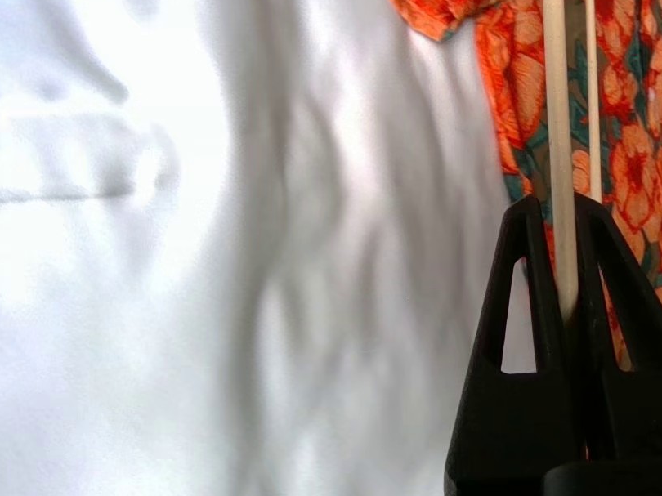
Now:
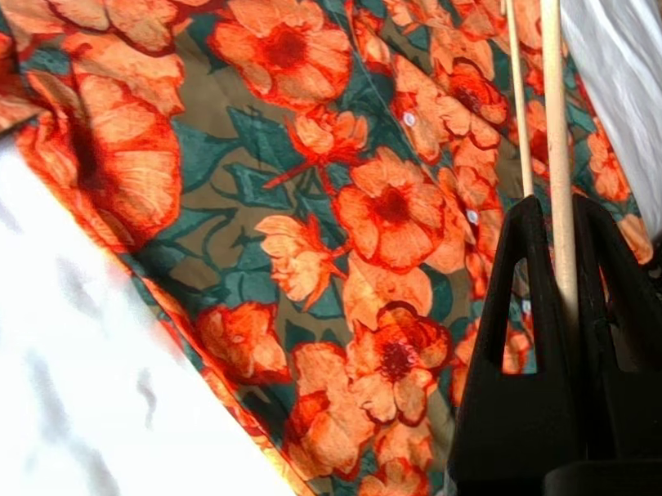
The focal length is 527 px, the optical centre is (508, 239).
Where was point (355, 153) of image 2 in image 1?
[627, 112]
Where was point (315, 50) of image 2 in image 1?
[617, 8]
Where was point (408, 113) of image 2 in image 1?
[651, 89]
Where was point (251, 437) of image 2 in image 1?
hidden
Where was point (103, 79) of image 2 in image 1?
out of view
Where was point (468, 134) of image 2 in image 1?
out of view
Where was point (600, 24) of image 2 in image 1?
out of view
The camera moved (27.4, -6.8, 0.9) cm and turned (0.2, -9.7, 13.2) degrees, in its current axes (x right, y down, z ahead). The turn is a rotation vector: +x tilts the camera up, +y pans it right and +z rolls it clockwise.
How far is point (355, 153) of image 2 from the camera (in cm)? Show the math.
Same point in image 1: (627, 112)
Lens distortion: small
With the camera's turn undone = (627, 112) rotated by (-0.2, 9.7, -13.2) degrees = (690, 72)
Disparity in x = 690 - 355 = 335 px
Pixels from centre = 690 - 508 = 182 px
Depth = (focal length * move right - pixels from centre * move ahead) / disparity = (527 * 27.4 - 182 * 0.9) / 335 = (14439.8 - 163.8) / 335 = 14276 / 335 = 42.6 cm
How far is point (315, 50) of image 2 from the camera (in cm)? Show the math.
Same point in image 1: (617, 8)
Lens distortion: small
With the camera's turn undone = (617, 8) rotated by (-0.2, 9.7, -13.2) degrees = (654, -29)
Disparity in x = 654 - 315 = 339 px
Pixels from centre = 654 - 508 = 146 px
Depth = (focal length * move right - pixels from centre * move ahead) / disparity = (527 * 27.4 - 146 * 0.9) / 339 = (14439.8 - 131.4) / 339 = 14308.4 / 339 = 42.2 cm
